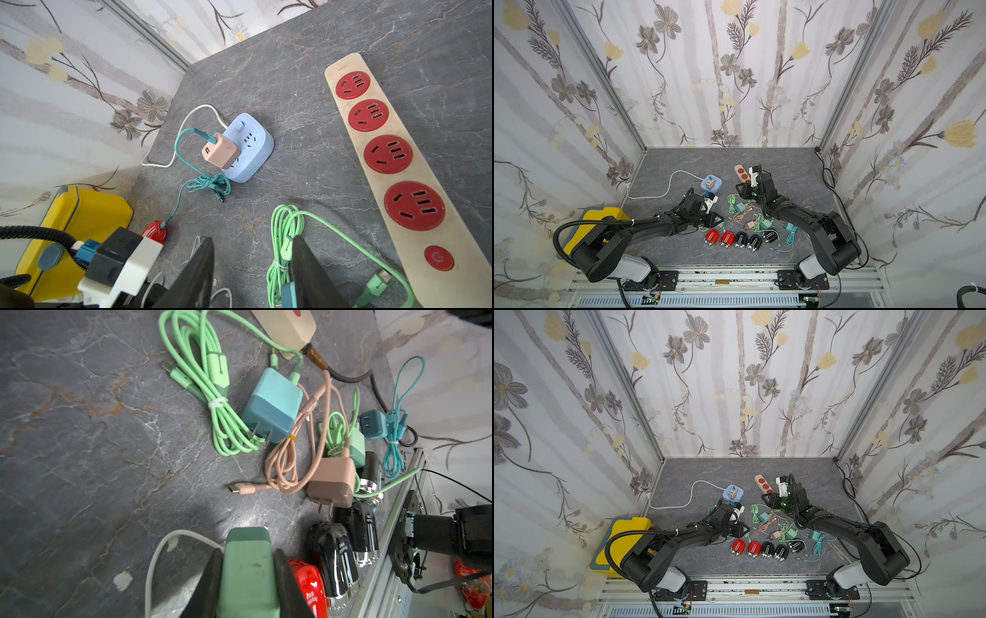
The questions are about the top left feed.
Quick check: fingertips to the pink square adapter near <221, 152>, along the approach axis, how far? [m] Just the number. -> 0.165
Quick check: fingertips to the pale blue socket cube near <253, 149>, along the approach axis, how far? [m] Just the number. -> 0.179
How far laterally do the gripper fingers have to travel to be aligned with the pale blue socket cube near <253, 149>? [m] Just the number. Positive means right. -> 0.005
Lateral offset direction of the pink square adapter near <221, 152> relative to the TCP: left or right? -> left
